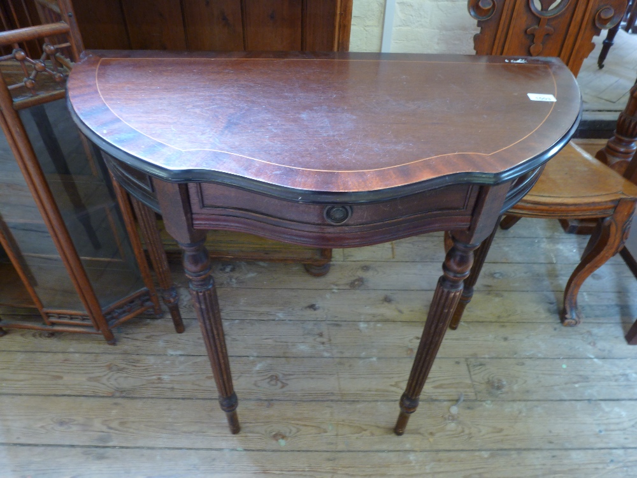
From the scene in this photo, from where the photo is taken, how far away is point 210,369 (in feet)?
4.71

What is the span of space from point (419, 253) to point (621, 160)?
784 mm

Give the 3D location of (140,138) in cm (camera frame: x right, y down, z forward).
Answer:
(-31, -17, 80)

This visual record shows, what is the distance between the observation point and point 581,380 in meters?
1.44

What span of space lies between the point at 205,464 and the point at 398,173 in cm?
94

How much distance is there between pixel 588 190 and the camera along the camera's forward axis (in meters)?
1.35

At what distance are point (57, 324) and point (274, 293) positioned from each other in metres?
0.70

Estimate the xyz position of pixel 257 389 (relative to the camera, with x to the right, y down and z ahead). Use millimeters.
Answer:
(-183, 449, 1384)

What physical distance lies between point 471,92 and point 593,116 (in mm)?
1578

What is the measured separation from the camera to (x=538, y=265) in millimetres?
1833

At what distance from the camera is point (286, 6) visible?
56.2 inches

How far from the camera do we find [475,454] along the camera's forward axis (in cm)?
125

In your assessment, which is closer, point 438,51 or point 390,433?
point 390,433

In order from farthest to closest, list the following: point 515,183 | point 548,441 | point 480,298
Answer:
point 480,298, point 548,441, point 515,183

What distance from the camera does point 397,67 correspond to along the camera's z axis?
116 cm

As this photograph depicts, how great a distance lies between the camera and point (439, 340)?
1041 millimetres

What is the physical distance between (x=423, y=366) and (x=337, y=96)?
0.65 meters

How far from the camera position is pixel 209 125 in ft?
2.80

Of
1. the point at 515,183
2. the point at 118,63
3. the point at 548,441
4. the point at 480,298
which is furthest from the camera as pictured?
the point at 480,298

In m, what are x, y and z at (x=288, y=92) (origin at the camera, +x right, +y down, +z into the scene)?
(-0.07, -0.32, 1.00)

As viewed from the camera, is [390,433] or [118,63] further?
[390,433]

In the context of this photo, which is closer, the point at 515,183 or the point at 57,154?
the point at 515,183

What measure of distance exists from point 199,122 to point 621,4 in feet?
4.21
